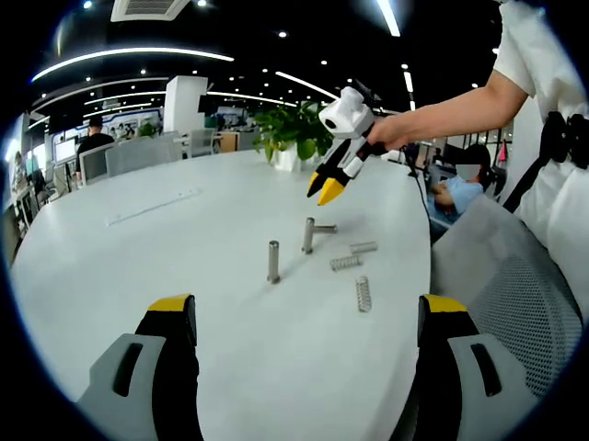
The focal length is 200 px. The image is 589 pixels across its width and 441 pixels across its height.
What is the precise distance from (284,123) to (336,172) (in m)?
0.484

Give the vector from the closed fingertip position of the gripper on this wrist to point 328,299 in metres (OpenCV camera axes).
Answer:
(0.027, 0.044, 0.103)

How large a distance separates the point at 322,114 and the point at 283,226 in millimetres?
218

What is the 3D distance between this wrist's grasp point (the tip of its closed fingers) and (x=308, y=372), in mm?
85

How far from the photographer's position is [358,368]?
5.29 inches

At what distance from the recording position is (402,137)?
284 mm

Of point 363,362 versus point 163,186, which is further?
point 163,186

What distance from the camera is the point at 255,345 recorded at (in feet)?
0.498

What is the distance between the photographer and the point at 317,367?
13.7cm

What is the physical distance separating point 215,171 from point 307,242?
1.942 ft

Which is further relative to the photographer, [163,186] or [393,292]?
[163,186]

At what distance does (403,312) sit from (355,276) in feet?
0.290

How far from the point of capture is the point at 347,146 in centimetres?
34.2

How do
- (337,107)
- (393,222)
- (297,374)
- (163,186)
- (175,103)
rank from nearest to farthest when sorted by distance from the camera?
(297,374), (337,107), (393,222), (163,186), (175,103)

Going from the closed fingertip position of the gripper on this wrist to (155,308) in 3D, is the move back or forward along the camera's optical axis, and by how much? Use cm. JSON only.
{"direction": "back", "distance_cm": 4.8}

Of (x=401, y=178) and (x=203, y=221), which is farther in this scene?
(x=401, y=178)

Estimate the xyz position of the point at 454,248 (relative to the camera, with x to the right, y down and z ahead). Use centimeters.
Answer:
(28.2, 6.3, 27.8)

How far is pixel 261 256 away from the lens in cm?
28.1

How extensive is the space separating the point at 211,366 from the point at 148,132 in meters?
3.419

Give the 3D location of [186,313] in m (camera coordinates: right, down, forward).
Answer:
(-0.055, 0.047, 0.071)

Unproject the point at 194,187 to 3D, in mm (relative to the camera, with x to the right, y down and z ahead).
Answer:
(-326, -81, 520)

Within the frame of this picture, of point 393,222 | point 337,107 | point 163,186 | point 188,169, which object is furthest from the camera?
point 188,169

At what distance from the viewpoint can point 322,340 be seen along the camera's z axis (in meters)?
0.166

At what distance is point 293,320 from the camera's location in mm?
187

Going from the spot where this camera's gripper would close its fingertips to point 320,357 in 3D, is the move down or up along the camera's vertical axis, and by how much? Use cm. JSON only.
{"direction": "down", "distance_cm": 7.7}

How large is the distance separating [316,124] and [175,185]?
545 mm

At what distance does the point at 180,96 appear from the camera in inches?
152.06
